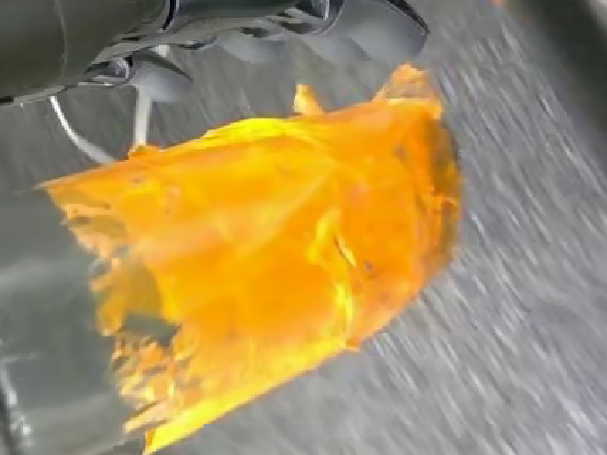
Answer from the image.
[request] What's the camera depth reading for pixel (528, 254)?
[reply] 584 millimeters
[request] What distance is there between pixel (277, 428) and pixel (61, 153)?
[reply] 432 millimeters
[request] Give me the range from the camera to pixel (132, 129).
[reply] 721 millimeters
